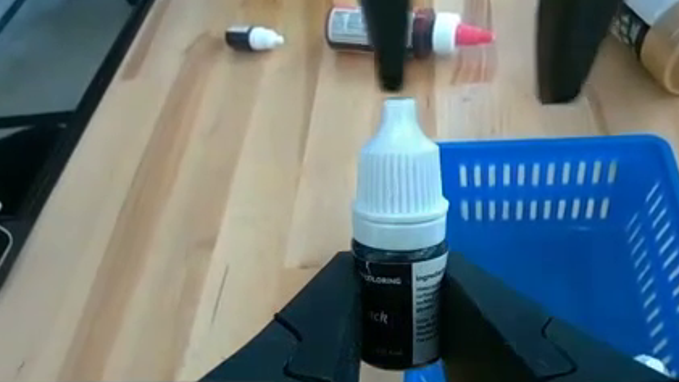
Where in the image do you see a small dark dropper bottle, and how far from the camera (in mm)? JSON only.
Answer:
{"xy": [399, 261], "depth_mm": 89}

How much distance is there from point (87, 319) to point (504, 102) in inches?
11.38

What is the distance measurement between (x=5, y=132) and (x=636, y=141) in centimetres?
220.4

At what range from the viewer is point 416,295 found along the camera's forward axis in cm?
9.0

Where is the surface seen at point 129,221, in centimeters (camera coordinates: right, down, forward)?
(-13.7, 2.0, 34.9)

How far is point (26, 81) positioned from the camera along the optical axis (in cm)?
214.8

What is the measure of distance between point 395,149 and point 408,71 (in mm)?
305

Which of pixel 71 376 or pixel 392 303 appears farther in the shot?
pixel 71 376

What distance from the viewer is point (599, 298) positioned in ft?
0.814

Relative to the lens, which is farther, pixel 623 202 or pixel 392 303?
pixel 623 202

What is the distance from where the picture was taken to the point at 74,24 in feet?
7.693

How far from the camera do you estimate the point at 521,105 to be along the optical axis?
1.105 ft

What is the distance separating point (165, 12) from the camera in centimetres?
50.8

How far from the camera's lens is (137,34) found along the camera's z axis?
493 mm

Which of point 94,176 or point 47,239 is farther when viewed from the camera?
point 94,176

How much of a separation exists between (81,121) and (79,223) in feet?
0.359

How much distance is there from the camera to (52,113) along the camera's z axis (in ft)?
6.442

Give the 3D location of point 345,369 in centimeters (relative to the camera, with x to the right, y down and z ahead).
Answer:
(0.1, 2.5, 7.3)
